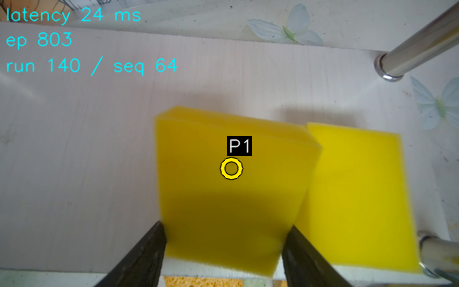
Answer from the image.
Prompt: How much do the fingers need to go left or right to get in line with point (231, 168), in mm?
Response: 4 millimetres right, more or less.

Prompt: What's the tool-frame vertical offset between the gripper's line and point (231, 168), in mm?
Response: Approximately 45 millimetres up.

